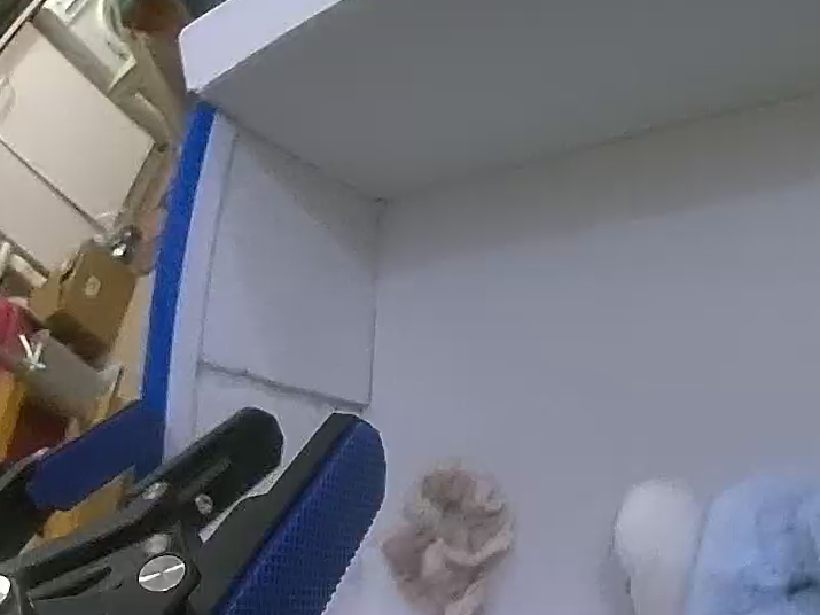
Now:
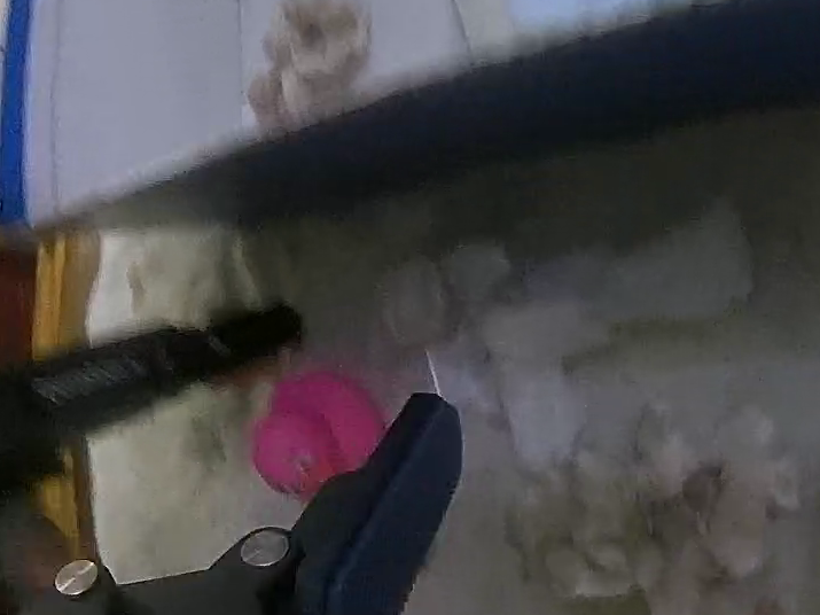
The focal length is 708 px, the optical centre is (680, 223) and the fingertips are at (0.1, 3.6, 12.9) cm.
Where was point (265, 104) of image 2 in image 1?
[403, 564]
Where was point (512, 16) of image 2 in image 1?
out of view
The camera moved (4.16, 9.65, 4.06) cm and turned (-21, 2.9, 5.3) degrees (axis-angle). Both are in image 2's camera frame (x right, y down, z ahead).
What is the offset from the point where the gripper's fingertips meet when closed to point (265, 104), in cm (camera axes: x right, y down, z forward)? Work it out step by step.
Same point in image 1: (403, 564)
Lens distortion: too large to triangulate
Estimated depth ~ 23.8 cm
Right of the camera ~ -16.1 cm
Down from the camera ~ -4.6 cm
From the fingertips = (right, down, depth) - fingertips = (-16.1, -4.6, 23.8) - (0.1, 3.6, 12.9) = (-16.2, -8.2, 10.9) cm
Between the fingers? no
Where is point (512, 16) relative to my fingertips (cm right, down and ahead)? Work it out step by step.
Same point in image 1: out of view, so can't triangulate
Estimated depth ~ 17.1 cm
Right of the camera ~ -4.3 cm
Down from the camera ~ -5.3 cm
From the fingertips = (right, down, depth) - fingertips = (-4.3, -5.3, 17.1) - (0.1, 3.6, 12.9) = (-4.4, -8.9, 4.2) cm
Between the fingers? no
